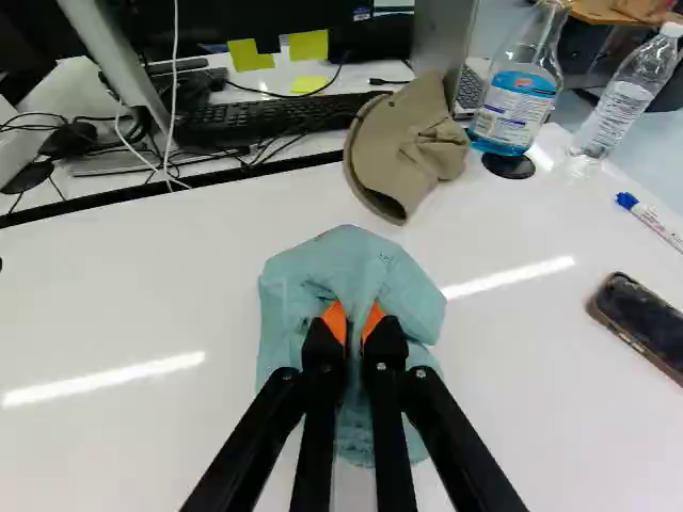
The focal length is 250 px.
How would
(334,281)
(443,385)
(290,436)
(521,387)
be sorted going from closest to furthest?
(443,385) < (334,281) < (290,436) < (521,387)

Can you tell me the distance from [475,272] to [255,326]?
269mm

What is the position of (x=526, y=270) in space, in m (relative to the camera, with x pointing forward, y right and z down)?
(0.318, 0.221, 0.006)

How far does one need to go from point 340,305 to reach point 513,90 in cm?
44.5

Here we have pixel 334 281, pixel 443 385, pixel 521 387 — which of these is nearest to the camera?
pixel 443 385

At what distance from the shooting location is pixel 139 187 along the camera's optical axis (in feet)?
1.344

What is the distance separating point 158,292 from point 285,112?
1.264 ft

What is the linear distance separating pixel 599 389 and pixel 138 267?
53.3 cm

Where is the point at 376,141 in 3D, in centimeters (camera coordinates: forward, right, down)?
(45.0, 4.5, -22.1)

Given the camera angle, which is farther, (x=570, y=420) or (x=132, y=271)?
(x=132, y=271)

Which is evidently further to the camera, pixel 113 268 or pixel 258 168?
pixel 258 168

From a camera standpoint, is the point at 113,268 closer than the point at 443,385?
No

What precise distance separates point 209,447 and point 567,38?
2.915 m

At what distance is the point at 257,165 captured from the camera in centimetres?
43.6

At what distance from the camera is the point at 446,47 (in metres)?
0.464

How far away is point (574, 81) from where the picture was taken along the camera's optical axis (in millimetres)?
2217

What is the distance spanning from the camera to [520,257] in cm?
33.0

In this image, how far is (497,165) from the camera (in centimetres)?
43.8

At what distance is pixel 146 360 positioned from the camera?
0.256m

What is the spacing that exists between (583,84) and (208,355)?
3526 mm

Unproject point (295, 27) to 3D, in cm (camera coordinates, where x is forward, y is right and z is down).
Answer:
(42.2, -9.4, -40.3)

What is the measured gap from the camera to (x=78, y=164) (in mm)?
429

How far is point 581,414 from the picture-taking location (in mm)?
228
